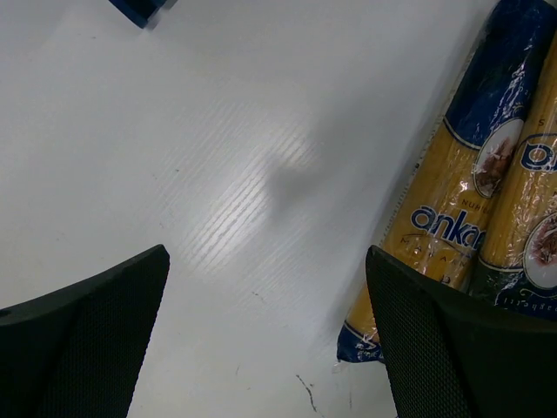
Prompt: How far forward, along the gripper's axis, is the spaghetti packet near (436, 234) from the tips of the jaws, in centimeters? Round it.
Response: 6 cm

Prompt: sideways offset the spaghetti packet near (436, 234) vs gripper
(in centimeters) Round it.
Response: 12 cm to the right

